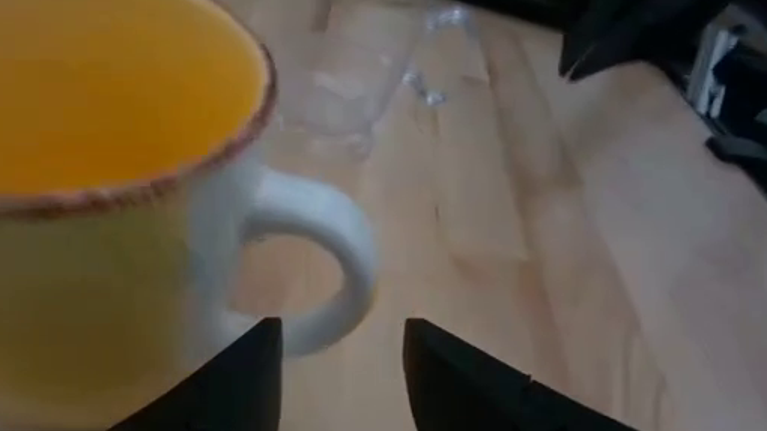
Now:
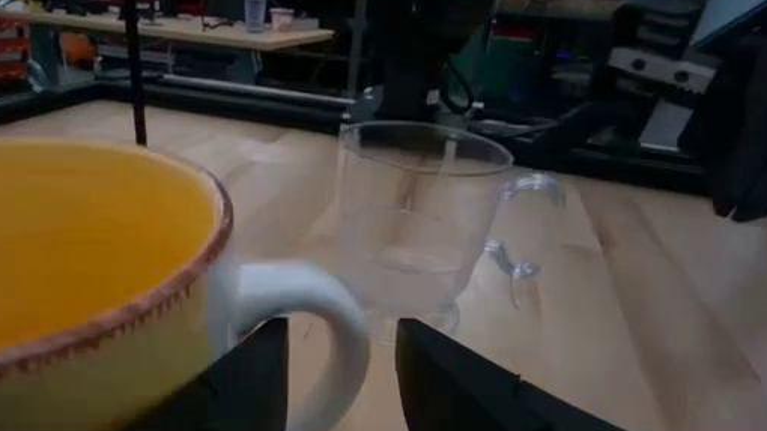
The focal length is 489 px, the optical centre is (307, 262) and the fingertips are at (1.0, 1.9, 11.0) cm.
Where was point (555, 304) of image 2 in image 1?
[451, 129]
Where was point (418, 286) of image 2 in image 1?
[347, 112]
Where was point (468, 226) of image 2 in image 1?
[392, 55]
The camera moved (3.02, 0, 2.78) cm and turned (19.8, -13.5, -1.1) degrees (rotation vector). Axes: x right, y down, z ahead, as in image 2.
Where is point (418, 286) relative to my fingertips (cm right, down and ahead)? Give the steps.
Match in image 1: (347, 112)
Lens distortion: small
Corrected for the turn = (347, 112) rotated by (-19.8, 13.5, 1.1) degrees = (465, 285)
Parallax in x = 465 − 418 = 47 px
Pixels from centre = 465 − 307 = 158 px
Depth = (focal length × move right − pixels from centre × move ahead) ÷ parallax = (489 × 3.02 − 158 × 2.78) ÷ 47 = (1476.78 − 439.24) ÷ 47 = 1037.54 ÷ 47 = 22.1 cm
Right of the camera = (x − centre x) × depth ÷ focal length = (418 − 307) × 22.1 ÷ 489 = 5.0 cm
Down from the camera = (y − centre y) × depth ÷ focal length = (286 − 262) × 22.1 ÷ 489 = 1.1 cm
From the fingertips = (right, down, depth) − fingertips = (5.0, 1.1, 22.1) − (1.0, 1.9, 11.0) = (4.0, -0.8, 11.1) cm
Would closing now pinch that exact spot? no
